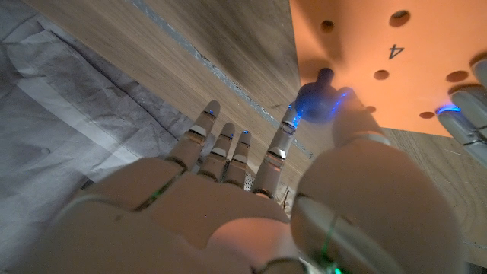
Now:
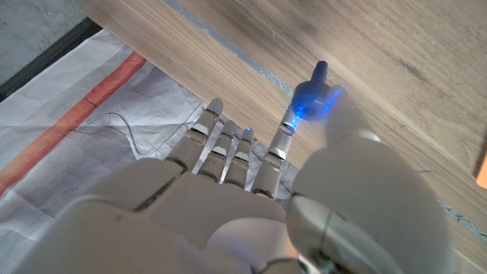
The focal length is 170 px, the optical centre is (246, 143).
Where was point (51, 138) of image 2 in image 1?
out of view
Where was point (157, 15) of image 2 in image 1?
out of view
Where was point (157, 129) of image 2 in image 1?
out of view
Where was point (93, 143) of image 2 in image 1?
out of view
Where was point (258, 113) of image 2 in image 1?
[108, 31]
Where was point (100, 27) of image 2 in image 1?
out of view
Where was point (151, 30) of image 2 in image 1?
out of view
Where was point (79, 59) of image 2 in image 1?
out of view
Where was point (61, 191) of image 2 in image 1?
out of view
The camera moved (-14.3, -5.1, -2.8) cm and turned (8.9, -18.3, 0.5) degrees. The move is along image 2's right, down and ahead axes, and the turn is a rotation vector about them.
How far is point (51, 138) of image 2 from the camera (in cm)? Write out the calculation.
Match in image 1: out of view, so can't triangulate
Estimated depth ~ 38.5 cm
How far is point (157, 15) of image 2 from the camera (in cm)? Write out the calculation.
Match in image 1: out of view, so can't triangulate
Estimated depth ~ 28.6 cm
